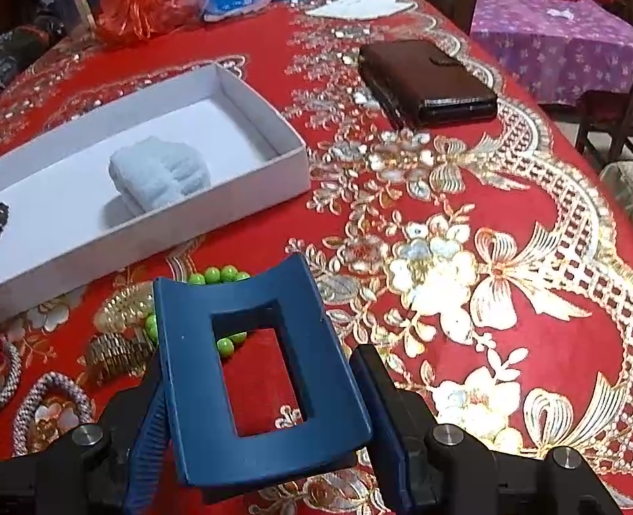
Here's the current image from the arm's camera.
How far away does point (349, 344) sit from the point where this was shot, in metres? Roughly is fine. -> Around 0.20 metres
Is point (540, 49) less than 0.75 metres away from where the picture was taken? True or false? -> False
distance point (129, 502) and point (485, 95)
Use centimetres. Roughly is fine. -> Around 36 centimetres
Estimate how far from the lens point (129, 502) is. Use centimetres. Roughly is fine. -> Around 6 centimetres
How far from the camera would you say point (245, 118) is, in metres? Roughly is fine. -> Around 0.35 metres
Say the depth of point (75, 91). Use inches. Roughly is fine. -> Around 20 inches
